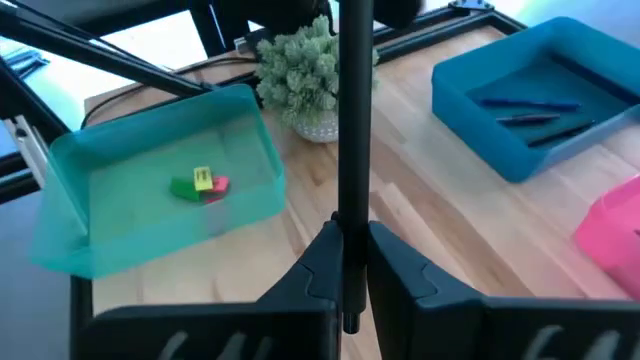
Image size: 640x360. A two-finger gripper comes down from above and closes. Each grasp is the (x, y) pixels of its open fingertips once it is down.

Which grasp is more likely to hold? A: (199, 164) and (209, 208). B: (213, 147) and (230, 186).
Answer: A

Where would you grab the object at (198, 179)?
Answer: [[190, 166], [209, 208]]

